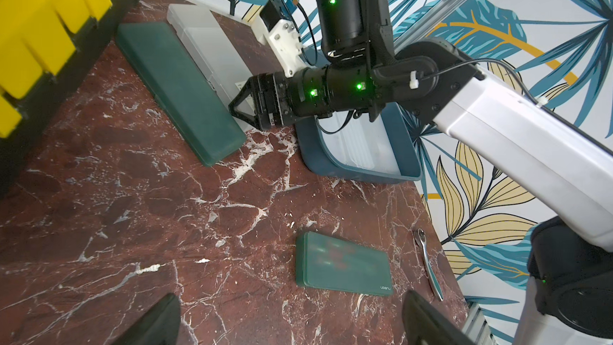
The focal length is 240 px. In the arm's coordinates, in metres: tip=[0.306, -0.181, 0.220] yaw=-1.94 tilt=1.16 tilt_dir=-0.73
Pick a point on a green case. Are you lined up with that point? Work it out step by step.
Green case: at (148, 42)
Going straight down, the gripper lands at: (160, 316)
Offset right in the image: about -0.098 m
Offset up in the image: about 0.285 m
Image right, in the arm's axes = (cos(yaw), sin(yaw)) = (cos(-1.94), sin(-1.94)) = (-0.361, -0.933)
Image up, in the arm's axes = (-sin(yaw), cos(yaw)) = (0.933, -0.361)
Move = offset right * image right + offset up * image up = -0.098 * (-0.361, -0.933) + 0.285 * (0.933, -0.361) = (0.301, -0.011) m
New position = tip + move = (0.306, -0.181) + (0.301, -0.011) = (0.607, -0.192) m
Length of the move = sqrt(0.301^2 + (-0.011)^2) = 0.301 m
Lined up (within 0.02 m)? 0.301 >= 0.02, so no
